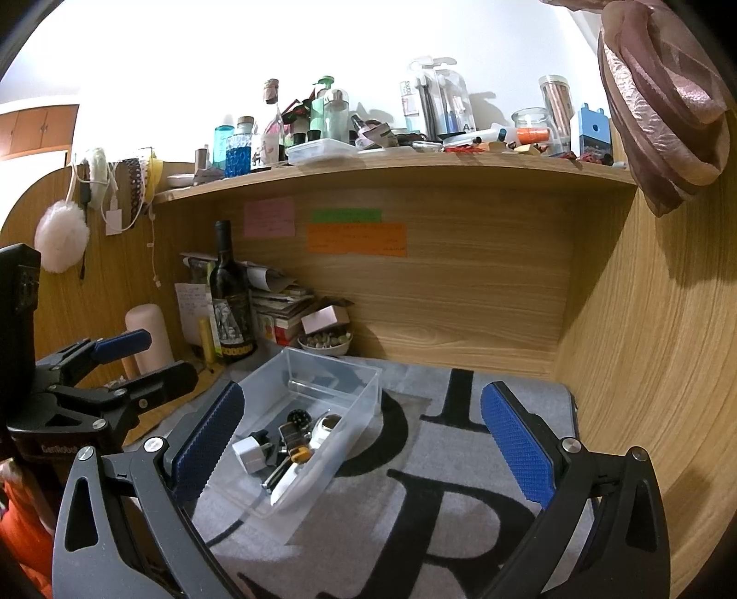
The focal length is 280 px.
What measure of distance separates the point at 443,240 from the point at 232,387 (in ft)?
1.53

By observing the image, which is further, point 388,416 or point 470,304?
point 470,304

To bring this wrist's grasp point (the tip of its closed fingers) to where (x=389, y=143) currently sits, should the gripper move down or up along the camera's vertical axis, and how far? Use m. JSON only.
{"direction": "up", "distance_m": 0.214}

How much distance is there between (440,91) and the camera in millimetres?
367

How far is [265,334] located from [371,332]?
22.0cm

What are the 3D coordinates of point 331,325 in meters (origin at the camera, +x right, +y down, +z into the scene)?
(-0.055, 0.039, 0.555)

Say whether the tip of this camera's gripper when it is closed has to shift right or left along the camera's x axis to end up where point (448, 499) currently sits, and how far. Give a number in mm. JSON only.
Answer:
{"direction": "right", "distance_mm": 96}

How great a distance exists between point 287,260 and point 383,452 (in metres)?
0.45

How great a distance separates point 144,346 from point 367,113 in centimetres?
54.9

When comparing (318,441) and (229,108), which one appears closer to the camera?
(318,441)

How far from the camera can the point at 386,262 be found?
0.54m

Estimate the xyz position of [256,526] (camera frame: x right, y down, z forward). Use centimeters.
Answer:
(-10.7, 22.8, 21.4)

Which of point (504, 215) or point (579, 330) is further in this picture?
point (504, 215)

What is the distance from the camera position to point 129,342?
0.18 m

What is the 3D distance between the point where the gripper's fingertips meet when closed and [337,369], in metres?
0.29

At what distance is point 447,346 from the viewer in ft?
1.80

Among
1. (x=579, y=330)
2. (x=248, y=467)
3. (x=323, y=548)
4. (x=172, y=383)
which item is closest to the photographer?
(x=172, y=383)

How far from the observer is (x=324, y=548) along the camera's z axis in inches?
7.78

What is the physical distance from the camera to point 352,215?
1.763ft

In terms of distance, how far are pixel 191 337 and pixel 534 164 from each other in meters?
0.70

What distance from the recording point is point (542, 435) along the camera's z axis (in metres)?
0.07

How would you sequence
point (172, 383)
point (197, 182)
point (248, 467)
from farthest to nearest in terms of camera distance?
1. point (197, 182)
2. point (248, 467)
3. point (172, 383)

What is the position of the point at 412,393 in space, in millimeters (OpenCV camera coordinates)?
(85, 143, 446)

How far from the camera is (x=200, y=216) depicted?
1.903ft

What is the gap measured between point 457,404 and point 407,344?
0.19 m

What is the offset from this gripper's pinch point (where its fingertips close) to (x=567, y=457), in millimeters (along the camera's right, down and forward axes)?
(58, 6, -73)

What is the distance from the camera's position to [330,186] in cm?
46.8
